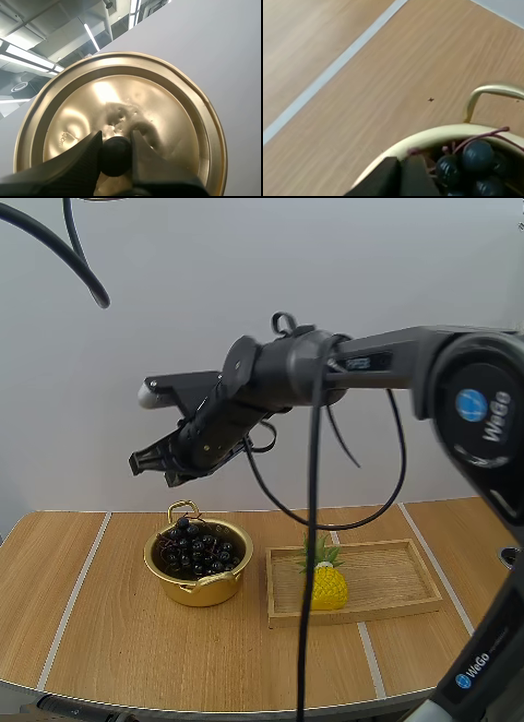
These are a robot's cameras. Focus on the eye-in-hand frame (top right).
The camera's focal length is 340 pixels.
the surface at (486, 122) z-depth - 298 millimetres
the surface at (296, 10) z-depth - 411 millimetres
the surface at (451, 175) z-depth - 214 millimetres
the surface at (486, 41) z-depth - 331 millimetres
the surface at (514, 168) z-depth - 220 millimetres
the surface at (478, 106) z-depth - 306 millimetres
